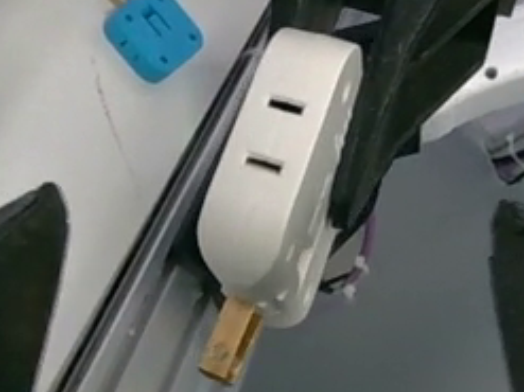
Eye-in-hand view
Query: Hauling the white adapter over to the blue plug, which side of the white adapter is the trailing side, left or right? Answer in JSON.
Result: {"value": "right"}
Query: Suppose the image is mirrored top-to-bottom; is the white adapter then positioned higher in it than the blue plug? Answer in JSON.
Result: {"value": "yes"}
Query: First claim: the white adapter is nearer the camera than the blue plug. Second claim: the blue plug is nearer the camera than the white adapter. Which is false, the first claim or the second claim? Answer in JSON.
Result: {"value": "the second claim"}
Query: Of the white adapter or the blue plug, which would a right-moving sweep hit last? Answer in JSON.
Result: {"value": "the white adapter"}
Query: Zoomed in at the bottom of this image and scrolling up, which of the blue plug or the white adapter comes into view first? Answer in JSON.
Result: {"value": "the white adapter"}
